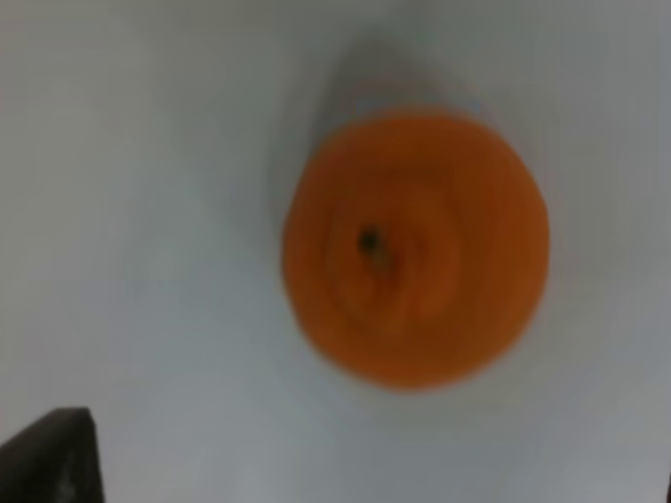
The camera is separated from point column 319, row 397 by 0.288 m.
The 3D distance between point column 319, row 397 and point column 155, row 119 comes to 0.118 m.
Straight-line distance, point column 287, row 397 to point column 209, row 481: 0.043 m.
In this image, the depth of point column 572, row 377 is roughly 0.280 m.
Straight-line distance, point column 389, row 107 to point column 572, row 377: 0.117 m.
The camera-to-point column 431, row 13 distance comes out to 0.280 m.
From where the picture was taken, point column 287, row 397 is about 0.289 m away.
